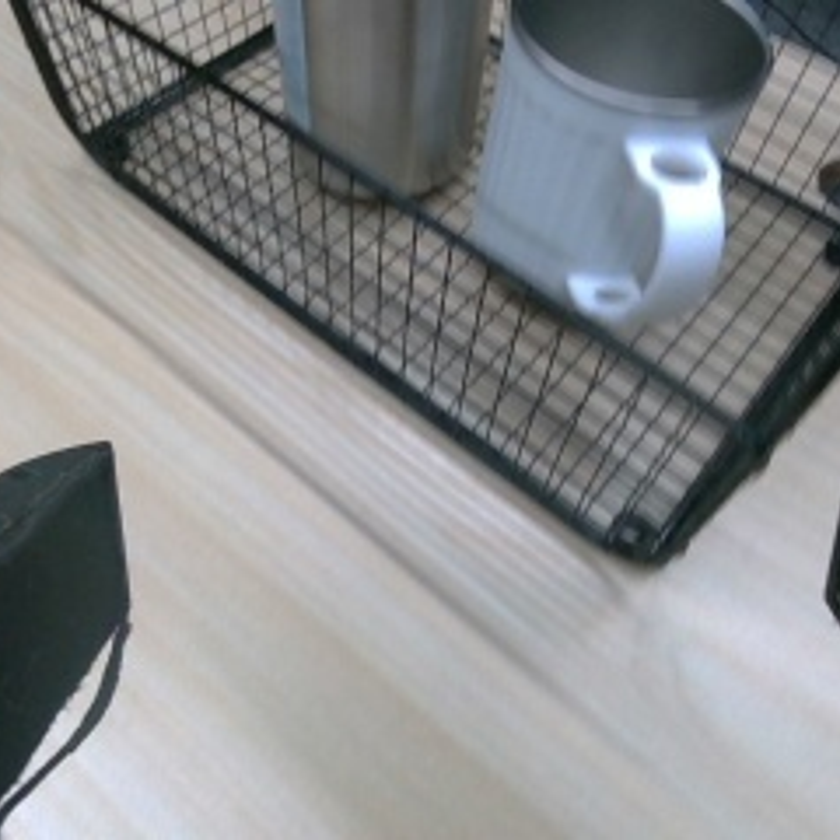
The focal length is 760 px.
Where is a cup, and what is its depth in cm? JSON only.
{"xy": [379, 57], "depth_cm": 27.8}
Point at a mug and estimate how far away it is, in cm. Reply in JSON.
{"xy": [554, 201], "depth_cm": 26.4}
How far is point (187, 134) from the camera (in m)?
0.375
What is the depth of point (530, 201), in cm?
27.1
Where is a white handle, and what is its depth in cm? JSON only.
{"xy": [673, 166], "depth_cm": 23.3}
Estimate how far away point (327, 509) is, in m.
0.278
